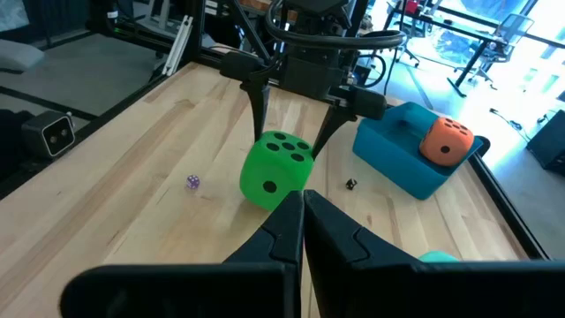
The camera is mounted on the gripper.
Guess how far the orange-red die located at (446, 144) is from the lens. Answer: around 59.5 centimeters
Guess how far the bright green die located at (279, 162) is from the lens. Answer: around 33.4 centimeters
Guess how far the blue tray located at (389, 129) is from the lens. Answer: around 70.3 centimeters
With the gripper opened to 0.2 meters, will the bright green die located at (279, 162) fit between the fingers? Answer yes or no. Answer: yes
